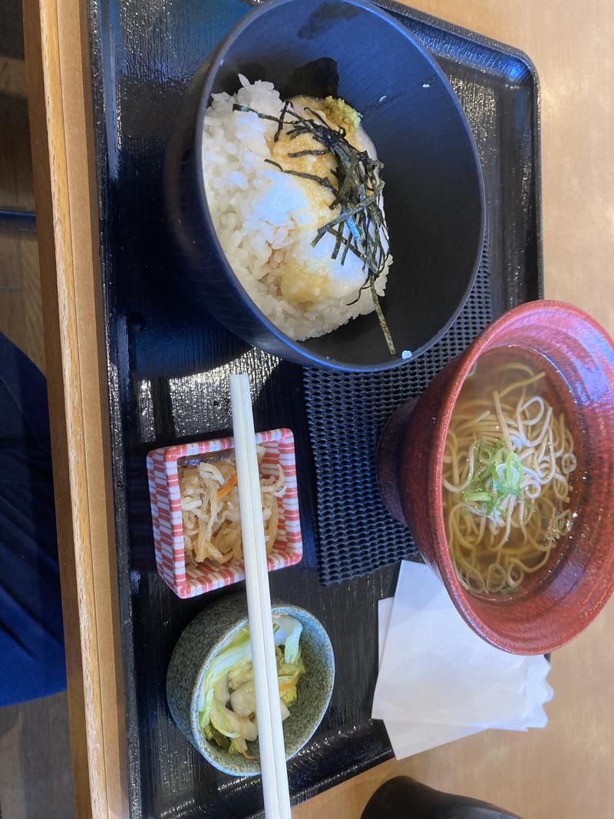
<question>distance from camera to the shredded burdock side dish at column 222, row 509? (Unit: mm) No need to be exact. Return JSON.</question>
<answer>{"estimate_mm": 418}</answer>
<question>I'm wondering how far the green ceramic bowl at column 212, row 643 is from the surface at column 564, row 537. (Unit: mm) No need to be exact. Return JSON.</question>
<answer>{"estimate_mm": 198}</answer>
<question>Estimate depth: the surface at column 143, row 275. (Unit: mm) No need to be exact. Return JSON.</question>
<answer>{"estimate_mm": 413}</answer>
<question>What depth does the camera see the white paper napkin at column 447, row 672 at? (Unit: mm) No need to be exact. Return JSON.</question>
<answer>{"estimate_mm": 495}</answer>
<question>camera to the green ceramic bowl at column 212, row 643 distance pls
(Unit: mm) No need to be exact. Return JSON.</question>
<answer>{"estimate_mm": 399}</answer>
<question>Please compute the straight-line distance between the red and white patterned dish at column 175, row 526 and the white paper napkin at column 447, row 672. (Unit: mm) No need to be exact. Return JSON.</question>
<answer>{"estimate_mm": 208}</answer>
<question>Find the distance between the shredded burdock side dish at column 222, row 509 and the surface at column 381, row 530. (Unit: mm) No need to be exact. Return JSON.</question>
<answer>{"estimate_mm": 104}</answer>
